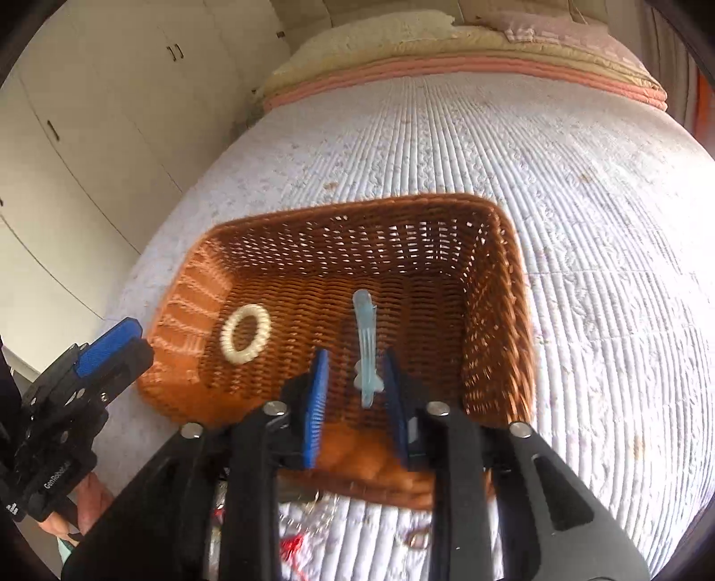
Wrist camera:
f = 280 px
The distance between the lens and the point at x=340, y=521 is 134 millimeters.
Subtracting the depth of the point at x=524, y=373 from that of the point at x=218, y=79 gives 1102 millimeters.
Looking through the camera, the point at x=301, y=158 is about 449 millimeters away.
The point at x=340, y=128 lies at roughly 495 millimeters from the camera.
